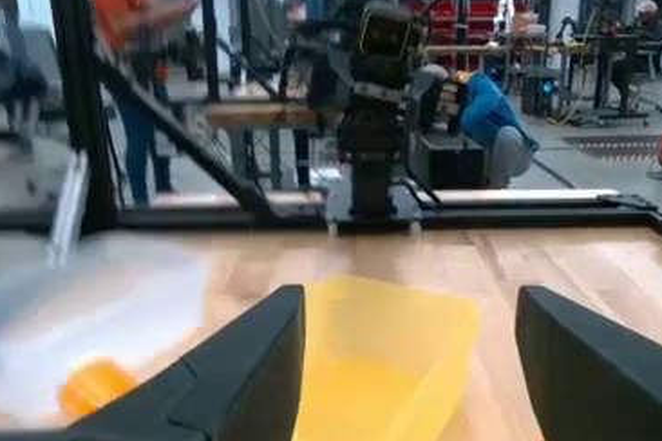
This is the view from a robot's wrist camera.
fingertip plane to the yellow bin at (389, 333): 30cm
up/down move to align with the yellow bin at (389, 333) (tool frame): 19cm down
